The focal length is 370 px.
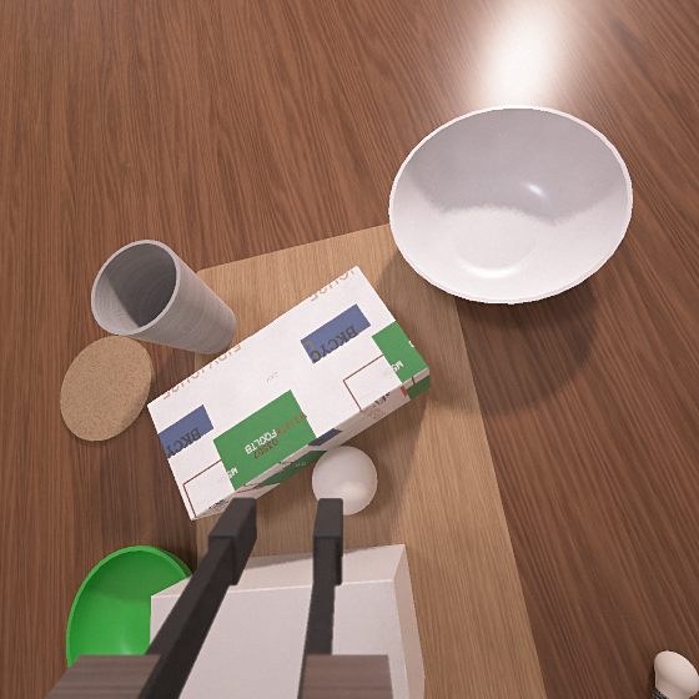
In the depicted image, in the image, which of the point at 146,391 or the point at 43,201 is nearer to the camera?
the point at 146,391

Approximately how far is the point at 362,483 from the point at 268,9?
55.2 cm

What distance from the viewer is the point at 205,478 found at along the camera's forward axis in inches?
9.42

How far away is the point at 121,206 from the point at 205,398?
303 mm

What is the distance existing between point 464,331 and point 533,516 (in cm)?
14.1

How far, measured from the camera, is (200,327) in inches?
11.59

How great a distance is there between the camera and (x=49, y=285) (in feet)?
1.36

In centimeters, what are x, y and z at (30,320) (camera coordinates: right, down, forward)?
(-34.8, -3.2, 40.9)

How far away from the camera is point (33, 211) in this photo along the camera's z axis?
1.488ft

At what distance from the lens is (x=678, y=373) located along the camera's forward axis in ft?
0.86

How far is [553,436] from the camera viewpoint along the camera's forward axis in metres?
0.27

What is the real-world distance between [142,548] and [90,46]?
2.111ft

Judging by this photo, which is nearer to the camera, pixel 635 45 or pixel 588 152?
pixel 588 152

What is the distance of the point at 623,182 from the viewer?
0.848 ft

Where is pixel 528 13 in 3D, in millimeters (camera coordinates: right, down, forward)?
(176, -331, 369)

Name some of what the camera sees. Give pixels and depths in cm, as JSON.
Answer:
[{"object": "bulb", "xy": [674, 677], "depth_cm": 20.9}, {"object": "ball", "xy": [346, 478], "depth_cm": 24.8}, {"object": "cup", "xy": [147, 292], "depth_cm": 31.0}, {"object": "bowl", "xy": [120, 602], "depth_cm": 30.0}, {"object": "box", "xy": [287, 396], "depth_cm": 24.1}, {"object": "coaster", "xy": [106, 388], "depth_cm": 35.9}]

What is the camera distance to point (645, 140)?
31.0 cm

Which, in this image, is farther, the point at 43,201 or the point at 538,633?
the point at 43,201
